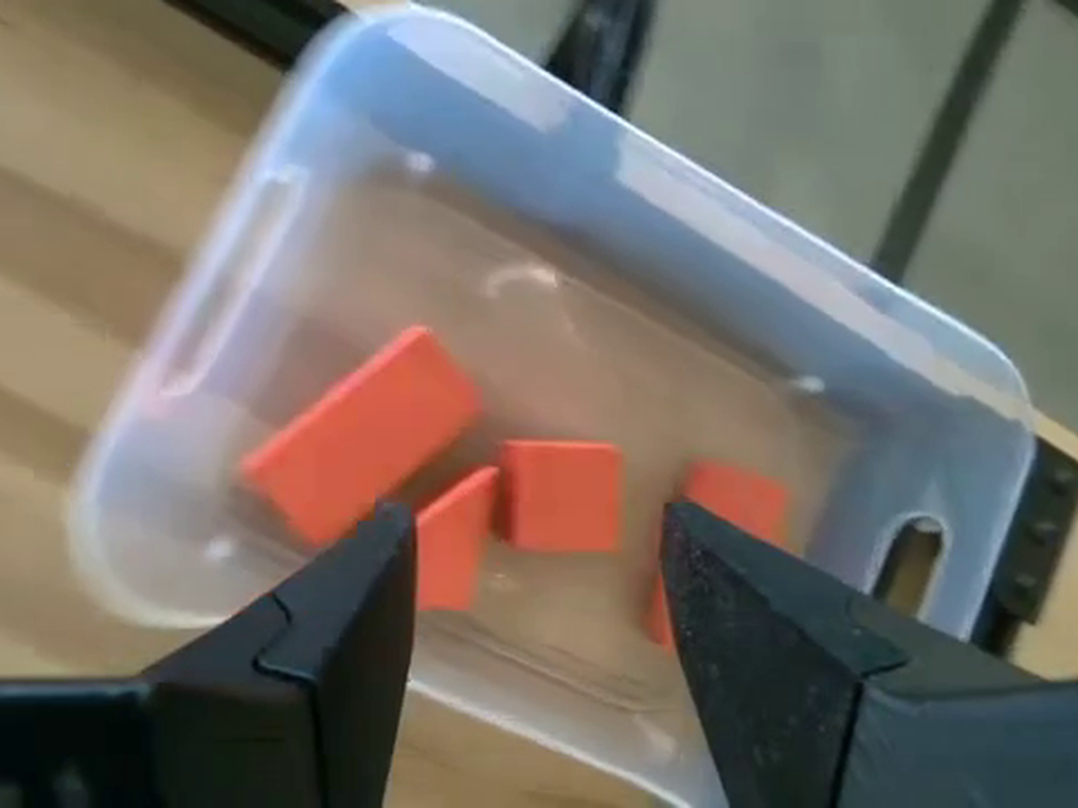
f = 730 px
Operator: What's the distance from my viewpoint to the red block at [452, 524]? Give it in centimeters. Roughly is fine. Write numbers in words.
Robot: twenty centimetres
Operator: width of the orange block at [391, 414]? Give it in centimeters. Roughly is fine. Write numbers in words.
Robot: three centimetres
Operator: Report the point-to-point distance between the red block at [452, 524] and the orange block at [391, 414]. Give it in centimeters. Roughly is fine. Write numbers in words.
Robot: three centimetres
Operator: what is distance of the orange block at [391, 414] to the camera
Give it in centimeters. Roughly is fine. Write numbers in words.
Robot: twenty centimetres
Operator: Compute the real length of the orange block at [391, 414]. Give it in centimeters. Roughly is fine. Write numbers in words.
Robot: six centimetres
